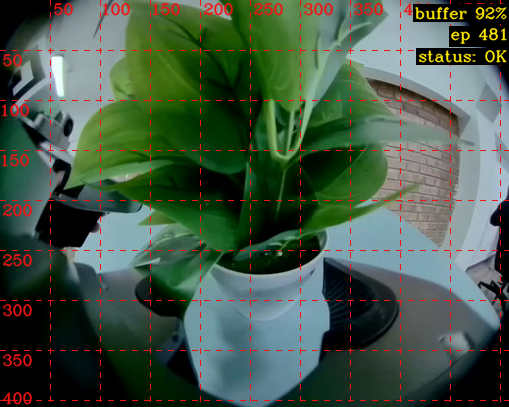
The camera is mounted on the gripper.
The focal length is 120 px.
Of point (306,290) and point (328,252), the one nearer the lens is point (306,290).
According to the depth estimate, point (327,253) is 0.177 meters from the camera.
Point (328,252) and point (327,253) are 0.007 meters apart.
